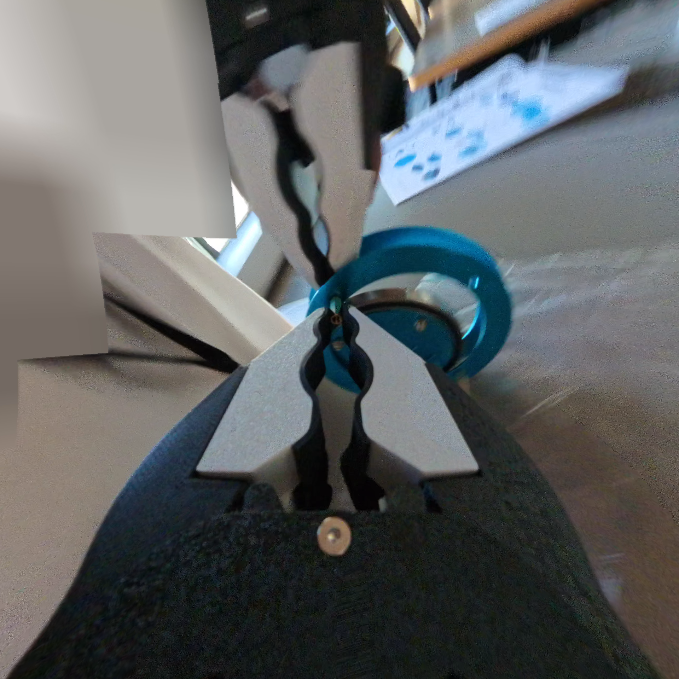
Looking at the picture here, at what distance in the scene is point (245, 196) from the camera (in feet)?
0.449

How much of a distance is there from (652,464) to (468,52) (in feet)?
3.450

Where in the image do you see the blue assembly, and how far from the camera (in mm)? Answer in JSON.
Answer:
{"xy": [422, 250], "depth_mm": 135}

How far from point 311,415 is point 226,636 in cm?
4.4

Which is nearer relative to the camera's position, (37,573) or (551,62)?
(37,573)

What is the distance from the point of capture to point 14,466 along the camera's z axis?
138mm

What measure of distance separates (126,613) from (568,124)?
0.514 metres

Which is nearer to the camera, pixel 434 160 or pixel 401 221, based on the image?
pixel 401 221

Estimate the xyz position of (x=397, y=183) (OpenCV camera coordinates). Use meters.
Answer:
(0.092, -0.249, 0.453)

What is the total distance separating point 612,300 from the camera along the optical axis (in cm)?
18.8

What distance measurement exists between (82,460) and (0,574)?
50 millimetres

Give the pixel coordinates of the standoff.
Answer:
(334, 319)

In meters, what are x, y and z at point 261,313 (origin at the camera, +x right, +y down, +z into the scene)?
(-0.092, -0.031, 0.338)

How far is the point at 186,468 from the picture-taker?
64 mm

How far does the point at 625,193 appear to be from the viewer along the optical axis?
237mm

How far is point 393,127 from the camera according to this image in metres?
0.134

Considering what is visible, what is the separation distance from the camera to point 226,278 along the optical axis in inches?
13.04

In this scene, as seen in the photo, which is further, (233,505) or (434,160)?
(434,160)

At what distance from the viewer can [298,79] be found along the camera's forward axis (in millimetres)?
113
